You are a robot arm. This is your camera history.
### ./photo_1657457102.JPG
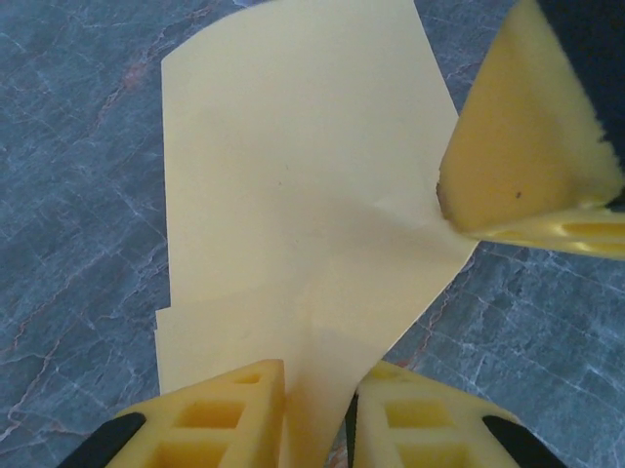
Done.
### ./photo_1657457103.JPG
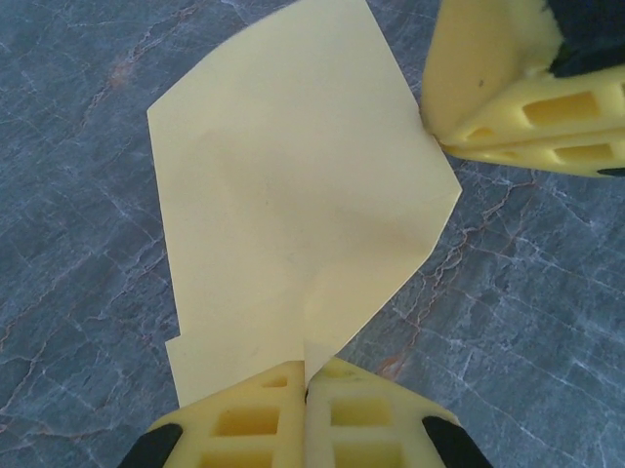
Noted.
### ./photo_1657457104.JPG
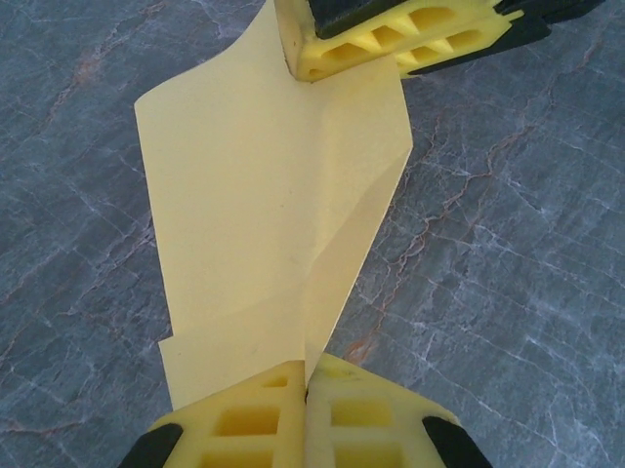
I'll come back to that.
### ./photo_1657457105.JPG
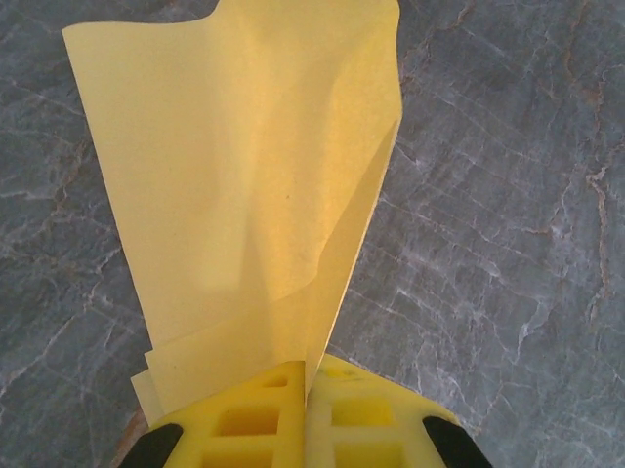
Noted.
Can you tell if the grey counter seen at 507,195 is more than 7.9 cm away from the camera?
Yes

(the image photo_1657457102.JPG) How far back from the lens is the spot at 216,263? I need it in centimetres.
13.5

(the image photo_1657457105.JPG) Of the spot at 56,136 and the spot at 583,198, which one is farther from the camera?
spot at 583,198

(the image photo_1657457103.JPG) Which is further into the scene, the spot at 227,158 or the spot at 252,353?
spot at 227,158

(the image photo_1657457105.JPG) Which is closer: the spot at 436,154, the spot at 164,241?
spot at 164,241

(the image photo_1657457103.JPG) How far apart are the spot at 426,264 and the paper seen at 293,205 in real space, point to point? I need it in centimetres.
5.1

